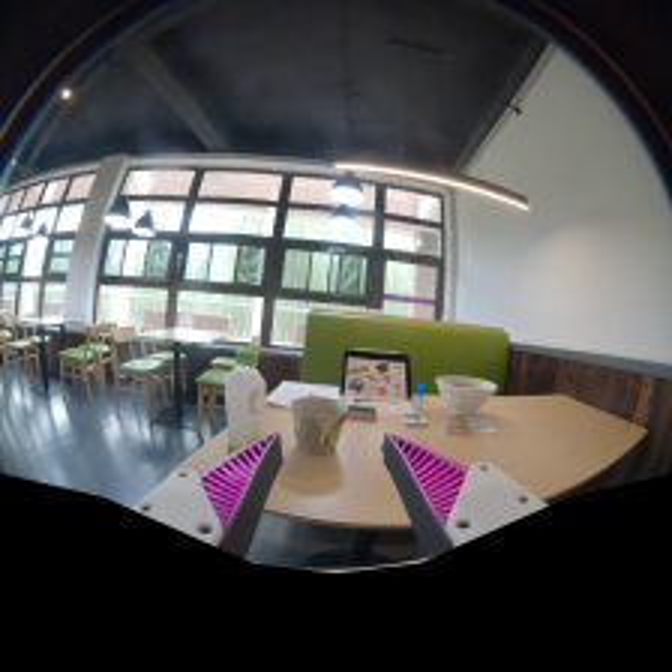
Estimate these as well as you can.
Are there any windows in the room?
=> Yes, several large ones
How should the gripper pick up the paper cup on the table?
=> Grip it gently around the sides and keep it upright so that it isn't crushed or tipped over.
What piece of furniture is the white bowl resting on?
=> On the light wooden table
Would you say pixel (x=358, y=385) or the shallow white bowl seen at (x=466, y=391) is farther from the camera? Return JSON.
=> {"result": "pixel (x=358, y=385)"}
